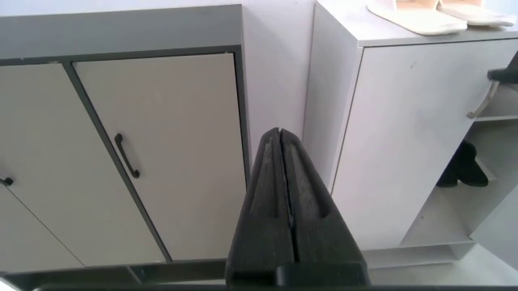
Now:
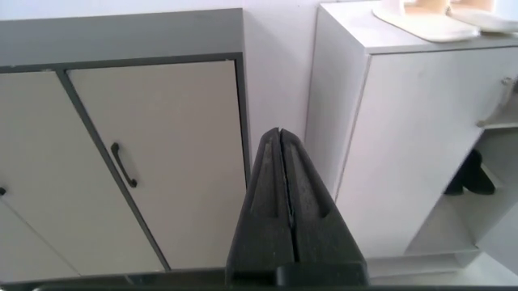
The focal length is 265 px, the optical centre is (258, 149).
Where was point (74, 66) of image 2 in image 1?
[79, 59]
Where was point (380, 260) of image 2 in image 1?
[375, 252]
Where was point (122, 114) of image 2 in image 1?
[126, 105]
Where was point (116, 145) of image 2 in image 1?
[119, 135]
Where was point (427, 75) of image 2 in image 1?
[418, 67]
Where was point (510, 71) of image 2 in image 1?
[497, 64]
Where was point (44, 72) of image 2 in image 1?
[51, 64]
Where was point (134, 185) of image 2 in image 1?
[137, 176]
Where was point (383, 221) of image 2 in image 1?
[379, 213]
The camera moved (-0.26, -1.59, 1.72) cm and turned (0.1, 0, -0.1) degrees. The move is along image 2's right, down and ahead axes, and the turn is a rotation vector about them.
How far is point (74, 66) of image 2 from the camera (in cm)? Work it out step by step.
In image 1: (79, 59)
Lens distortion: small
With the camera's turn undone = (79, 59) rotated by (-0.1, 0, 0.1) degrees = (79, 59)
Parallax in y = 59 - 66 = -7 px, too small to triangulate
Depth ≈ 35.5 cm
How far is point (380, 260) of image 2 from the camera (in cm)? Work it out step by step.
In image 1: (375, 252)
Lens distortion: small
With the camera's turn undone = (375, 252) rotated by (-0.1, 0, 0.1) degrees = (375, 253)
Parallax in y = 253 - 260 = -7 px, too small to triangulate
Depth ≈ 85.1 cm
